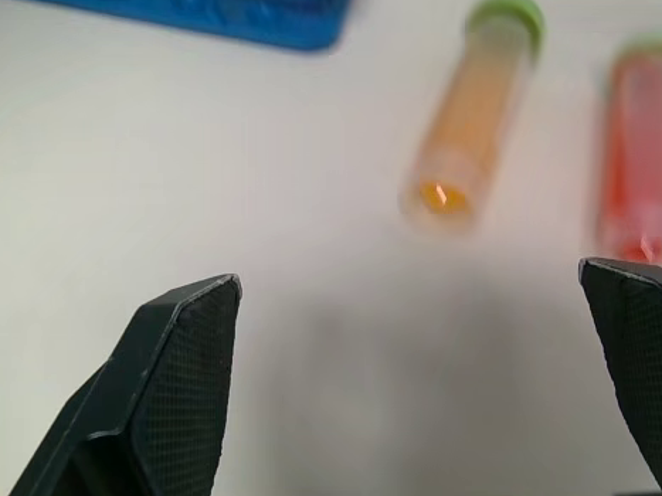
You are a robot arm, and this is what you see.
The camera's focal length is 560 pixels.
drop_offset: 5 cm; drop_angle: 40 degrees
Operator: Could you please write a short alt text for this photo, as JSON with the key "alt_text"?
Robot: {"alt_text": "Black gripper fingers over a white surface with an orange tube, a red tube and part of a blue object"}
Operator: Does the spot at (x=630, y=389) fall at a range of less than 200 mm from the camera? (yes/no)
Robot: Yes
Operator: How much distance separates the camera from the yellow tube seen at (x=475, y=108) (millimetres)? Digits only.
Robot: 207
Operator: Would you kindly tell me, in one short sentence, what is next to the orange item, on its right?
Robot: A red tube is next to it on the right.
Operator: Which one is more in the foreground, the red-orange tube seen at (x=649, y=149) or the spot at (x=624, y=404)?
Robot: spot at (x=624, y=404)
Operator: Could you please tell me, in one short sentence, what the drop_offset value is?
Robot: The drop_offset is 5 cm.
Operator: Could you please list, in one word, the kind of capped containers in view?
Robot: Tubes
